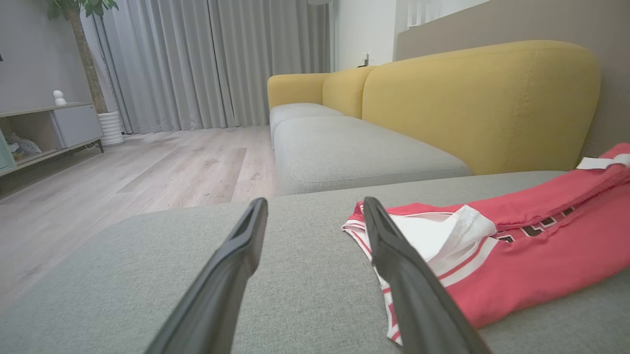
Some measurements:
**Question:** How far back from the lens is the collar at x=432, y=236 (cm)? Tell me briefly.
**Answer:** The camera is separated from the collar at x=432, y=236 by 25.3 cm.

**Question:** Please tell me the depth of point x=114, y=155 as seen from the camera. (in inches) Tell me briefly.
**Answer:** Point x=114, y=155 has a depth from the camera of 89.1 in.

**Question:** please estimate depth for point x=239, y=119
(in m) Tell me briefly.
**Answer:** Point x=239, y=119 lies at roughly 3.565 m from the camera.

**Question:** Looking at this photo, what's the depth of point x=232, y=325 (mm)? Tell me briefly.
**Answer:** In this image, the depth of point x=232, y=325 is roughly 65 mm.

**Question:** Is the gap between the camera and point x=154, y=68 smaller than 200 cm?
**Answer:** no

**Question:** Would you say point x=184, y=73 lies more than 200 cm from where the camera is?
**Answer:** yes

